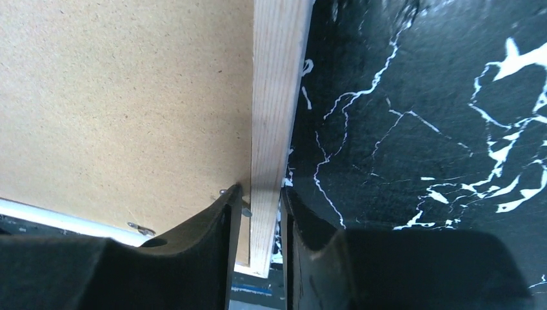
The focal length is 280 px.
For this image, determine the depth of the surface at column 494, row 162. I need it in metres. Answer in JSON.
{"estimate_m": 0.122}
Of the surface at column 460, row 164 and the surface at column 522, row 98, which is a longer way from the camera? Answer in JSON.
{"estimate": "surface at column 460, row 164"}
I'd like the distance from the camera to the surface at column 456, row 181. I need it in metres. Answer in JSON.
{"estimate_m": 0.135}
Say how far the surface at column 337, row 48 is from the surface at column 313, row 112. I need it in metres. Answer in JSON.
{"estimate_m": 0.030}
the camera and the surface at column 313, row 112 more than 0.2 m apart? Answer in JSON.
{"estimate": false}
